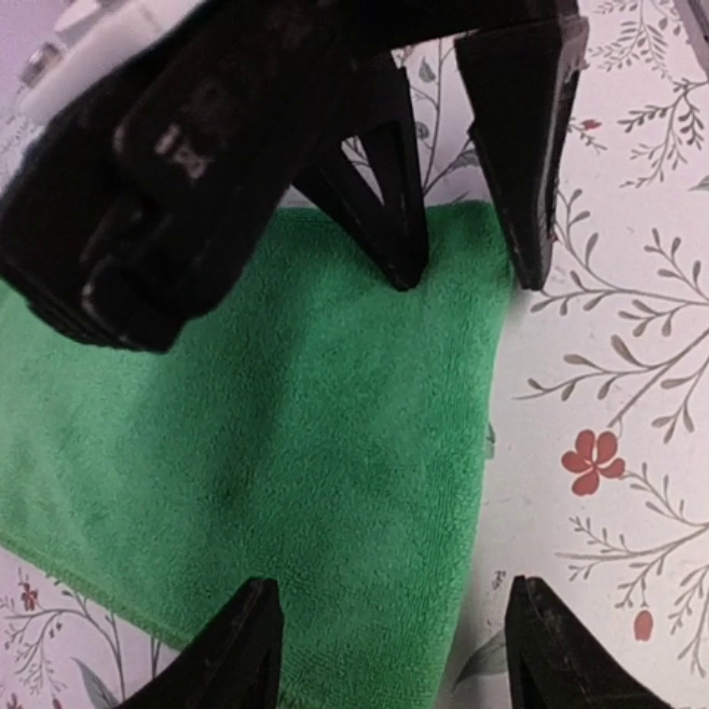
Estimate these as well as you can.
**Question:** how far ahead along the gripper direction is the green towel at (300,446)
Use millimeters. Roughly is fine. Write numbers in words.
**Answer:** Fifty-four millimetres

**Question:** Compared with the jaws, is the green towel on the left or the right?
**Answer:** Left

